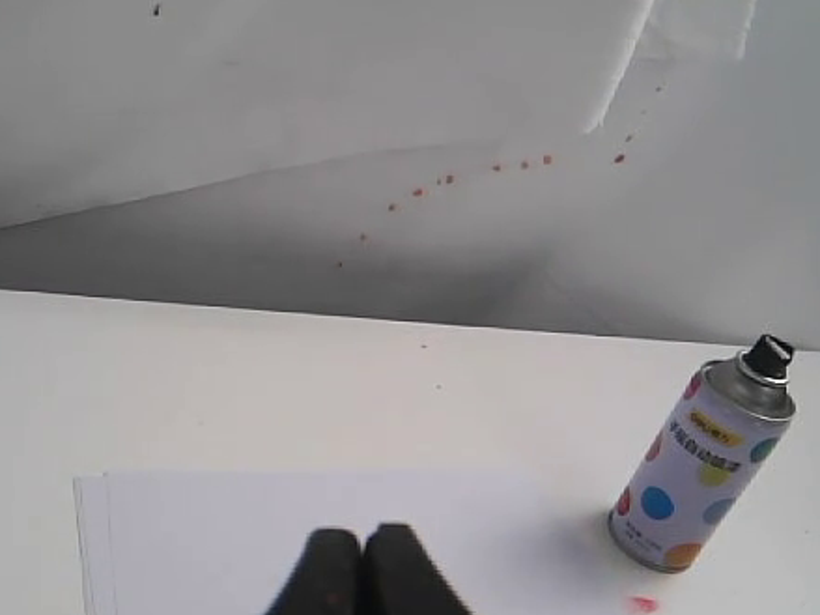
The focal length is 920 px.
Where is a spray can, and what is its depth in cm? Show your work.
Pixel: (697, 470)
Opposite edges: (638, 561), (781, 339)
Span in the image = sqrt((781 - 638)^2 + (561 - 339)^2) = 264 px
Physical span: about 16.8 cm
Distance from the camera = focal length * physical span / span in the image = 920 * 16.8 / 264 = 58.5 cm
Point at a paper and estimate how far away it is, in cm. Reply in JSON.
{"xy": [191, 578], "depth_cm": 50.3}
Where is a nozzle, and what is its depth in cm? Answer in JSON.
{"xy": [768, 357], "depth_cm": 54.5}
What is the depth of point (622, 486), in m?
0.675
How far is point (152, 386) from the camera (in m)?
0.619
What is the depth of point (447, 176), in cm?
78.1
